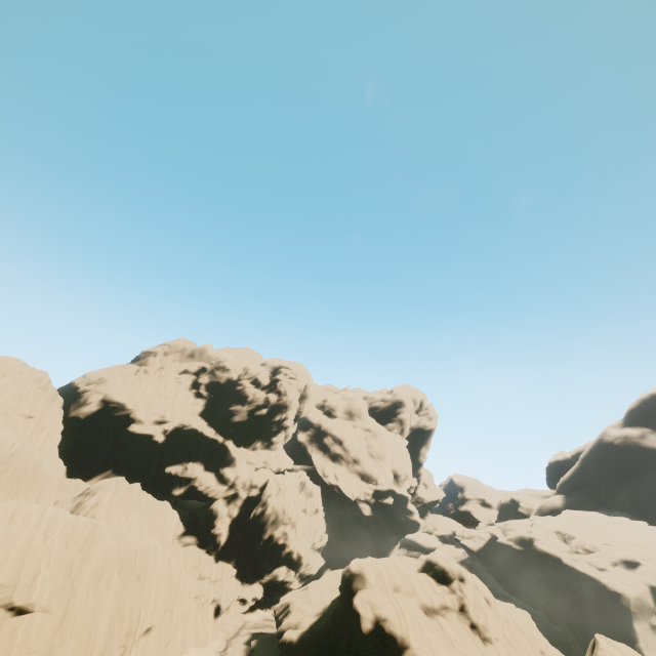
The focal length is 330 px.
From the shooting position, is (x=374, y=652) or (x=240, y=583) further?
(x=240, y=583)

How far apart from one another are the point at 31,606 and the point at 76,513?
659 inches

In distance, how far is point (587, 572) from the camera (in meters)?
44.6

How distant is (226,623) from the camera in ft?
129

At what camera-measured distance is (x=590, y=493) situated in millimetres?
75062

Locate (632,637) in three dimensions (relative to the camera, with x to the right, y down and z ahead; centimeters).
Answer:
(3475, 3521, 3738)

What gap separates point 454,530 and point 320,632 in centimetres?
4898

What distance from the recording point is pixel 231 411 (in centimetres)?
5594

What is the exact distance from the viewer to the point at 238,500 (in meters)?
47.5

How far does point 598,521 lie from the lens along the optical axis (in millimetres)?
59562

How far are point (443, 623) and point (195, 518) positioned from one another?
116ft

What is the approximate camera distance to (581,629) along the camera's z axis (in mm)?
41219

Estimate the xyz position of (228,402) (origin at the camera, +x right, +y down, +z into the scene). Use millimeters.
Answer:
(-17691, 13155, 58062)

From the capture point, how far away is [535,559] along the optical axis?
51.4 meters

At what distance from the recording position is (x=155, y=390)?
55594 mm

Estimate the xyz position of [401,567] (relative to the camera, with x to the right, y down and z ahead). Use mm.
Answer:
(6693, 21856, 29953)

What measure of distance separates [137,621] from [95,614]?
5907 millimetres

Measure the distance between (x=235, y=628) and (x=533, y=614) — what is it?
52.5 m

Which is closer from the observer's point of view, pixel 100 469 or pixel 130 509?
pixel 130 509

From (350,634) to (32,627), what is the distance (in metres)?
21.8

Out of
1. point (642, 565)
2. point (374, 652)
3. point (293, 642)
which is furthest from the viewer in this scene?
point (642, 565)

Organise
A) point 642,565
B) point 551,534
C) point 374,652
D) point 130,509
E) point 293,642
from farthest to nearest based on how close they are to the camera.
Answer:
point 551,534 > point 642,565 > point 130,509 > point 293,642 > point 374,652

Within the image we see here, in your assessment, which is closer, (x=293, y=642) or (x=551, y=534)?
(x=293, y=642)
